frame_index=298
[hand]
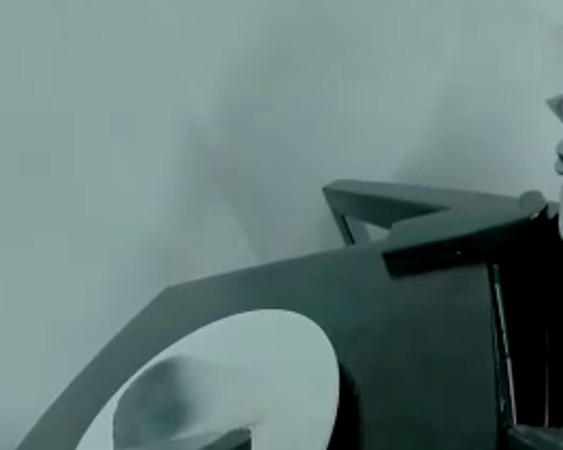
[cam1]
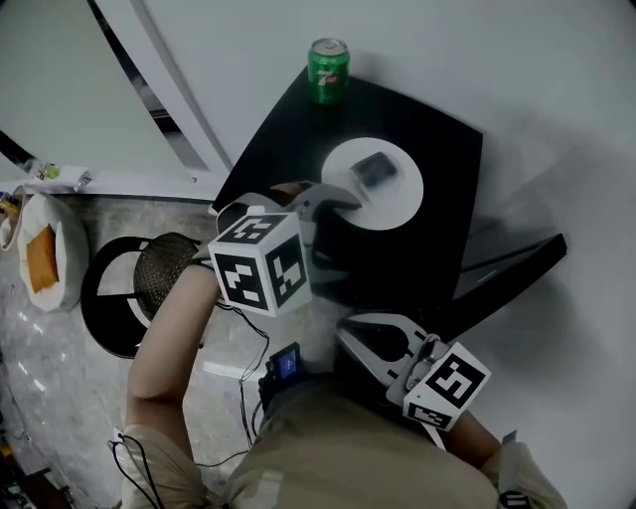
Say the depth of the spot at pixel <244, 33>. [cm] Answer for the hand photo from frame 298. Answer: 49.2 cm or so.
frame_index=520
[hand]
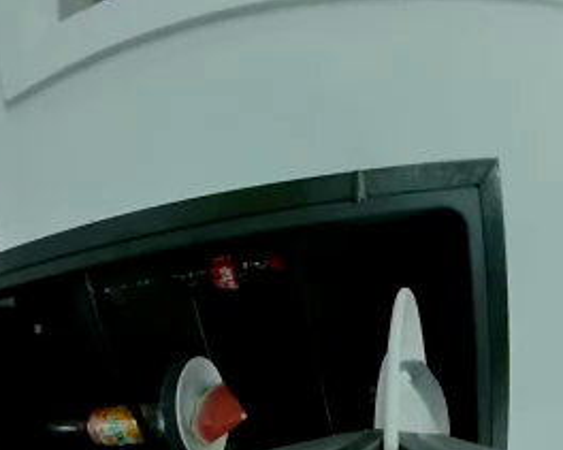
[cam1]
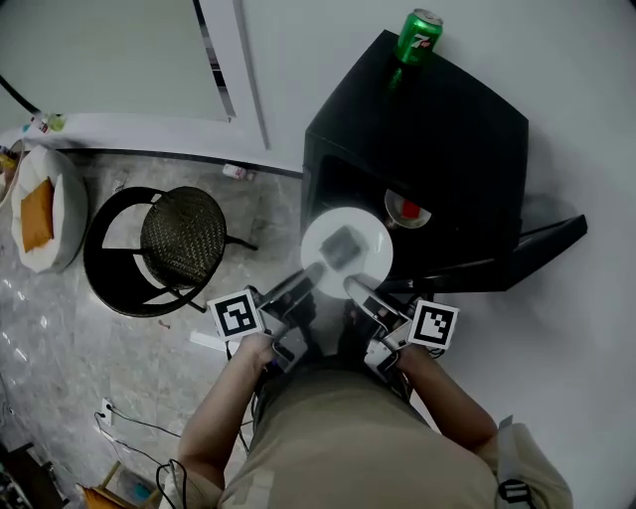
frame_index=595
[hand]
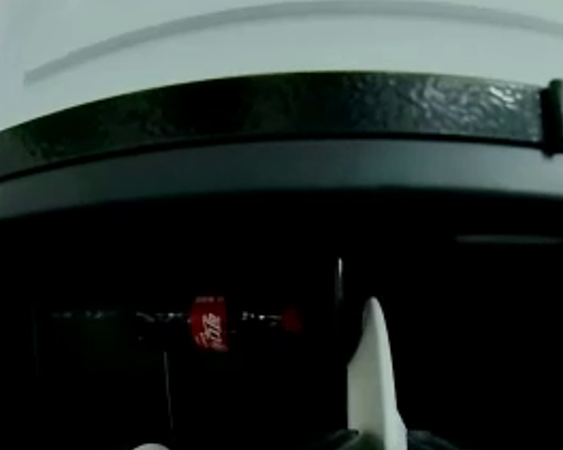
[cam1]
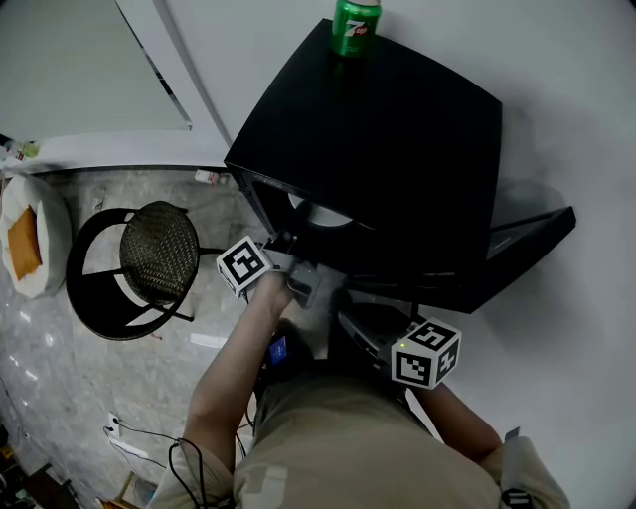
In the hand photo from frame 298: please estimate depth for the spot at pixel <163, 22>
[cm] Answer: 49.9 cm or so.
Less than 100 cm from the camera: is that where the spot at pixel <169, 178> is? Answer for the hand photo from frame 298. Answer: yes
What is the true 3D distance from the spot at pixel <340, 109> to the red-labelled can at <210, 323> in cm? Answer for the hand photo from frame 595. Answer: Approximately 23.3 cm.
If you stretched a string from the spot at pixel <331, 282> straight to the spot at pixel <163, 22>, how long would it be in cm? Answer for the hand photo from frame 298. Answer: Close to 53.7 cm.
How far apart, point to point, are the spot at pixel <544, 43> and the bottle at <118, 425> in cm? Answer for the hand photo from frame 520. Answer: Around 98.4 cm.
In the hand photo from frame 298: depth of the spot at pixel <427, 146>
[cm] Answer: About 49.0 cm.
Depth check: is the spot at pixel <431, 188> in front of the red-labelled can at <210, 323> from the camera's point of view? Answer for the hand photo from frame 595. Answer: yes
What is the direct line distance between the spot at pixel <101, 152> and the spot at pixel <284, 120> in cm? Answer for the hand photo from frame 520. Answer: About 33.0 cm, straight-line.
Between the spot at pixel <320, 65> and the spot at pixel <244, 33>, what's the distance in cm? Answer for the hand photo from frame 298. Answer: Around 12.8 cm.
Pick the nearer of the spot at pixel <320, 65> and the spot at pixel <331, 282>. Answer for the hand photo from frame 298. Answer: The spot at pixel <331, 282> sits closer.
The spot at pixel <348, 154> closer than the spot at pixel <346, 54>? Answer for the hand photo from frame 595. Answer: yes
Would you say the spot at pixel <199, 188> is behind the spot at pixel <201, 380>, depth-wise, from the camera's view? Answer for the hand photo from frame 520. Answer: yes
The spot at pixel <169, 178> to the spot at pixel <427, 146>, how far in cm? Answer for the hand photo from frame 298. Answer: Estimated: 43.2 cm.
